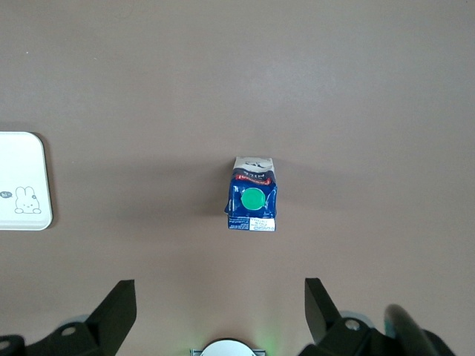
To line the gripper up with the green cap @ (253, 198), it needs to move 1.3 inches right.
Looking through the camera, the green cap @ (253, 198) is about 16.3 inches away.
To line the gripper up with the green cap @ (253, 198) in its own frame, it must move 0.1 inches up.
